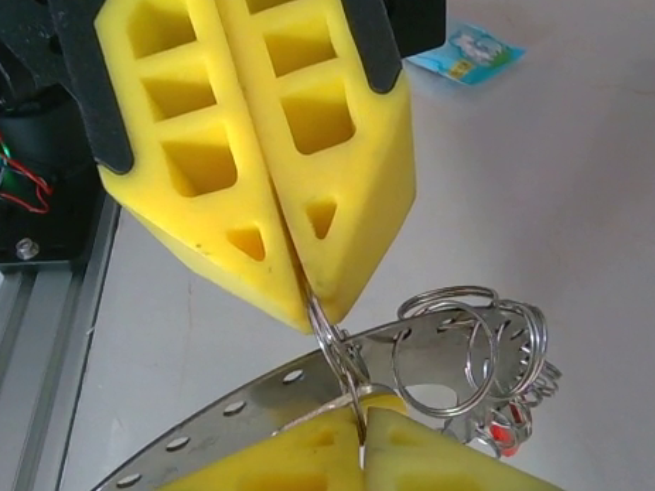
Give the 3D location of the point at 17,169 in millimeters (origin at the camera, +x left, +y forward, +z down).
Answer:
(207, 379, -51)

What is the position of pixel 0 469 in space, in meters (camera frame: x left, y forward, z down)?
(0.162, 0.284, 0.111)

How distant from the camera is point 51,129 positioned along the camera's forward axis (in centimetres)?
35.7

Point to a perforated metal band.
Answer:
[188, 454]

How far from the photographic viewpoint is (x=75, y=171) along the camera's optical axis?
388 millimetres

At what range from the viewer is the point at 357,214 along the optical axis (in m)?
0.085

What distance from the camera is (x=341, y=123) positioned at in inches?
3.63

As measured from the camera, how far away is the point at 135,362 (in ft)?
1.051

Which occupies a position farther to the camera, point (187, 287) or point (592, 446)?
point (187, 287)

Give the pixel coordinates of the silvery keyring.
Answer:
(345, 361)

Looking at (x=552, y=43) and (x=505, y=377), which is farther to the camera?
(x=552, y=43)

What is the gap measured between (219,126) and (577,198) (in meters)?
0.377

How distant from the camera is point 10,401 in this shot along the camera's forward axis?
0.306 meters

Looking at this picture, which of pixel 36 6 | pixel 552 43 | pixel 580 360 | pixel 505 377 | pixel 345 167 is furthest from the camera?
pixel 552 43

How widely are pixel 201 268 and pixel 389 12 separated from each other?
3.34 inches

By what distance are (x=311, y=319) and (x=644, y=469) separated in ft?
0.915

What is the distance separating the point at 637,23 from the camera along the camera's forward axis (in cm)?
56.8

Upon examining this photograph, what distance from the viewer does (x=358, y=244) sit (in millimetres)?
88

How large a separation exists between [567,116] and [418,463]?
0.460m
